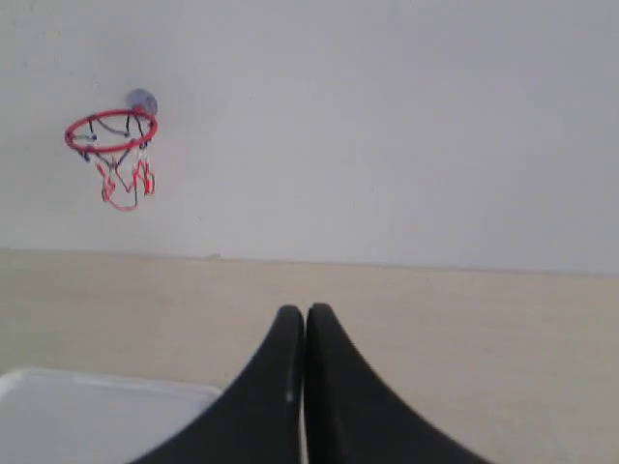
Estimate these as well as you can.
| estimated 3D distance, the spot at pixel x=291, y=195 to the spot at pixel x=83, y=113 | 298 millimetres |
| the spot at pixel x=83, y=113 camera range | 641 millimetres |
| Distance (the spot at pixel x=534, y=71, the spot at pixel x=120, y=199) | 566 millimetres |
